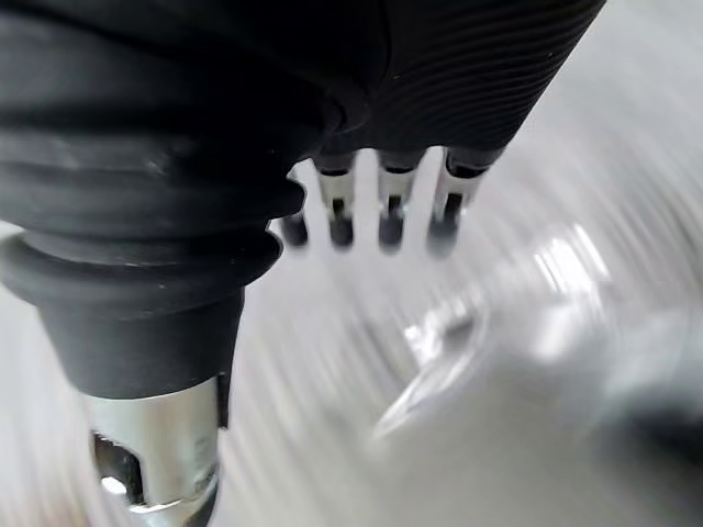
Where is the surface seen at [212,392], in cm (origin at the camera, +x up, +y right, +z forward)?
(-2.8, -3.2, 8.1)

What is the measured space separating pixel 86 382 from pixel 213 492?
4.8 centimetres

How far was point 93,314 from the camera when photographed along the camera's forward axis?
60 millimetres

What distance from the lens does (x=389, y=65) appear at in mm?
67

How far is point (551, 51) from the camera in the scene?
0.219ft

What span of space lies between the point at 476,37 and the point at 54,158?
2.90 inches

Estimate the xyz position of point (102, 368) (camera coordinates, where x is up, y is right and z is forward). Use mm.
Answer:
(-18, -48, 66)

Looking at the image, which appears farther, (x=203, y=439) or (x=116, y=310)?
(x=203, y=439)

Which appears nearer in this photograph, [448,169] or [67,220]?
[67,220]

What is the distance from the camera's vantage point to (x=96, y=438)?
7.6 cm

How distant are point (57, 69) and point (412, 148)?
8.7 cm

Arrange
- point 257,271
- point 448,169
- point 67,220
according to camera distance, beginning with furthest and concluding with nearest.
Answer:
point 448,169
point 257,271
point 67,220

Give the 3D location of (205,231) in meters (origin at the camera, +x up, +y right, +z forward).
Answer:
(0.008, -0.025, 0.059)

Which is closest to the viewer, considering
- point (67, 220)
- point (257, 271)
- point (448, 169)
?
point (67, 220)

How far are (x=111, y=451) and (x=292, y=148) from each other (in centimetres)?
7.8

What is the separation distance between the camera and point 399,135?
3.78 inches

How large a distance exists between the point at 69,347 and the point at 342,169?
0.10 meters

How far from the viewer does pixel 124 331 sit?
0.06 meters

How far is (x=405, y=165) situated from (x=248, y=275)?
0.259 feet

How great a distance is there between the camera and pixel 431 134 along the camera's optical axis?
3.80 inches

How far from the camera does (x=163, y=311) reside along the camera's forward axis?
6.3cm

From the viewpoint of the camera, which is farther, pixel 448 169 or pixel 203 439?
pixel 448 169

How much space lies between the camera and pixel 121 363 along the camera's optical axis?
66mm
